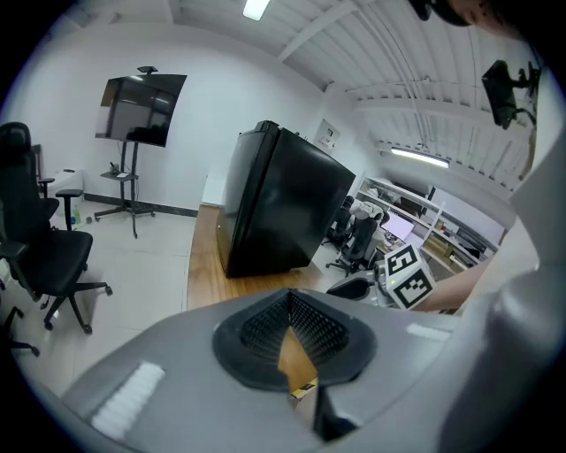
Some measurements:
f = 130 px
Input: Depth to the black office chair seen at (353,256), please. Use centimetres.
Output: 173.7 cm
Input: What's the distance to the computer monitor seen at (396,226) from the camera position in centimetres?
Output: 201.9 cm
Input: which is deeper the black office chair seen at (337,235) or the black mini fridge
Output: the black office chair
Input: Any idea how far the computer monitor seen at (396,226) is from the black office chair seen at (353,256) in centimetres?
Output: 118.9 cm
